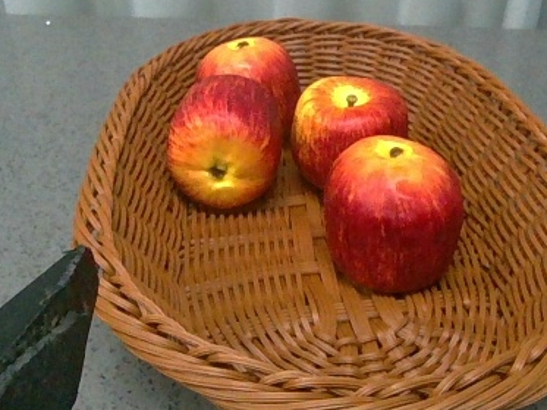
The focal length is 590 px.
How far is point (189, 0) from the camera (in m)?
0.688
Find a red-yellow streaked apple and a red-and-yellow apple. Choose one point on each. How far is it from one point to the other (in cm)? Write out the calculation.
Red-yellow streaked apple: pixel (342, 109), depth ≈ 33.0 cm
Red-and-yellow apple: pixel (393, 203), depth ≈ 25.8 cm
Difference in the image plane ≈ 4.6 cm
Depth difference = 33.0 − 25.8 = 7.2 cm
Distance = √(difference in the image plane² + depth difference²) = √(4.6² + 7.2²) = 8.5 cm
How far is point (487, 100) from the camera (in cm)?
36.4
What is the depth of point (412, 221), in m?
0.256
